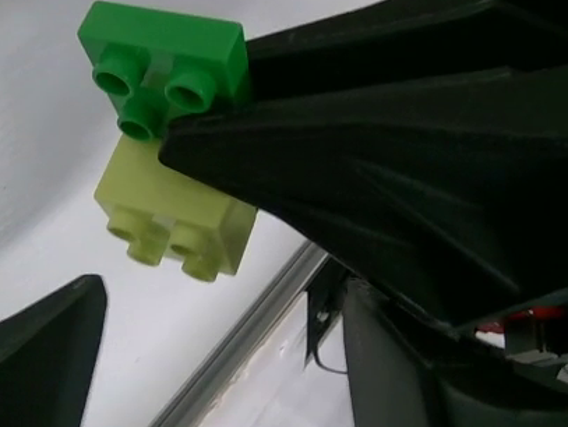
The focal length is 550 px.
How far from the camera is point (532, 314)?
4.85 inches

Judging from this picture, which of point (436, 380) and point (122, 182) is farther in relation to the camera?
point (122, 182)

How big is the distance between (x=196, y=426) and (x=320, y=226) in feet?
1.03

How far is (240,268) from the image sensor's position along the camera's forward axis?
1.267 feet

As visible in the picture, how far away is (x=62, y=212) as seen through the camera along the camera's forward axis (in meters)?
0.23

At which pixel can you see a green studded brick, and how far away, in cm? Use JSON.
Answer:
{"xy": [162, 50], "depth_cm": 10.0}

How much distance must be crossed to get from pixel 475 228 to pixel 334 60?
43 mm

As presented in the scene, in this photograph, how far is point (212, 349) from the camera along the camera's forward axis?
15.28 inches

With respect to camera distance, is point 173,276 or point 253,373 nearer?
point 173,276

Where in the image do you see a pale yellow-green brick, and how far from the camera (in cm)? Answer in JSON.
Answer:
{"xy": [175, 218], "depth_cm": 12.1}

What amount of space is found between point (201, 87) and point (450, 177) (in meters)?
0.05

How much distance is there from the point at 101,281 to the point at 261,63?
0.07 meters

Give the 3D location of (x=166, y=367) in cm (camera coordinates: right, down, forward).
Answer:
(-7.5, 9.8, 34.2)

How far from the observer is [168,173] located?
0.12 meters

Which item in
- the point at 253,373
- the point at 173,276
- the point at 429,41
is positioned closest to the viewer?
the point at 429,41

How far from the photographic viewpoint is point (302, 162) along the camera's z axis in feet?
0.35

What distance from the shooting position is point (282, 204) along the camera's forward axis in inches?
4.74

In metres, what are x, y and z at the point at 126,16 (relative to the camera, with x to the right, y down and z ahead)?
(-0.031, -0.038, 0.105)

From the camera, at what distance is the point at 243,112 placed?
0.11m
